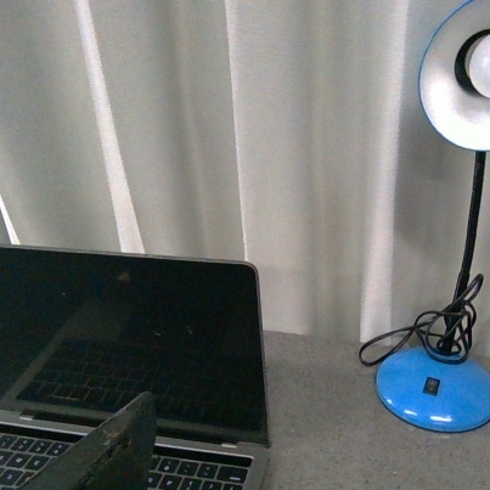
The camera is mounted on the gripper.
Sideways, where's the laptop compared to the fingertips? Round it. Write numbers in words.
left by five inches
How far must the end effector move forward until its tips are level with the laptop? Round it. Write numbers in words.
ten inches
